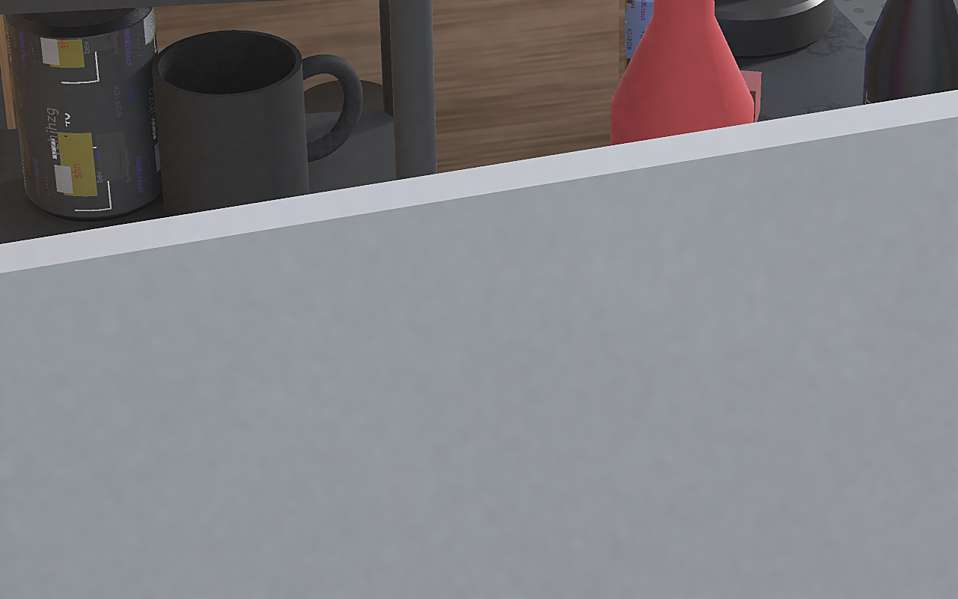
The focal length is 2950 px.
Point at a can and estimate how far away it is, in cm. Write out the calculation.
Pixel: (87, 110)
Edges: (17, 119), (155, 112)
Size in the image = √((155 − 17)² + (119 − 112)²) = 138 px
Actual size ≈ 6.9 cm
Distance from the camera = focal length × actual size / size in the image = 2950 × 6.9 / 138 = 147.5 cm
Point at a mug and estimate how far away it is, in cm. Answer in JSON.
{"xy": [241, 127], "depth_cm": 145.0}
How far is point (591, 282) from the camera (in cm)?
108.5
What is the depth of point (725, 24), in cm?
200.2
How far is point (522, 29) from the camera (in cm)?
174.0
